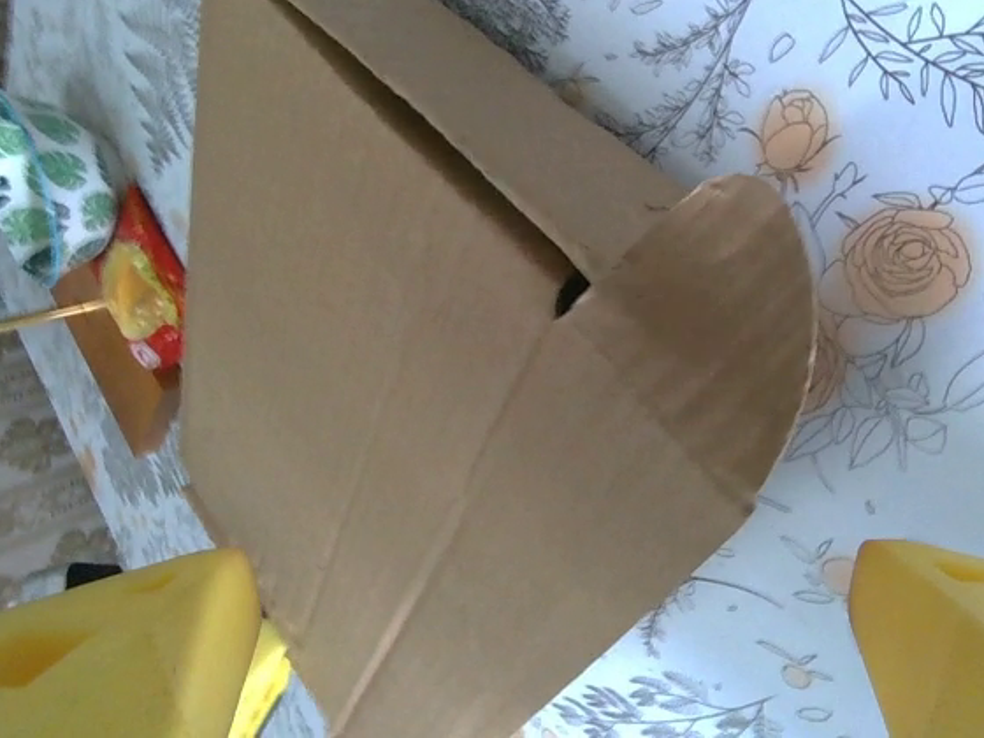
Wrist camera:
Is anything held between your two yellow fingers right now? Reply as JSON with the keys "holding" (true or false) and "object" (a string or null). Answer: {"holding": false, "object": null}
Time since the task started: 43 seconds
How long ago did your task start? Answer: 43 seconds ago
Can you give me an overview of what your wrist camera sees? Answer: A large piece of brown cardboard with folds and a rounded flap fills the middle of the view, lying over a white surface printed with flowers and leaves. On the left are a red and yellow item, something white with a green leaf pattern, and a thin stick. Two yellow gripper fingers show at the lower left and lower right.
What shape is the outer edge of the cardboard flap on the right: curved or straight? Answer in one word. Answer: Curved
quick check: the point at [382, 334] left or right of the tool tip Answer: left
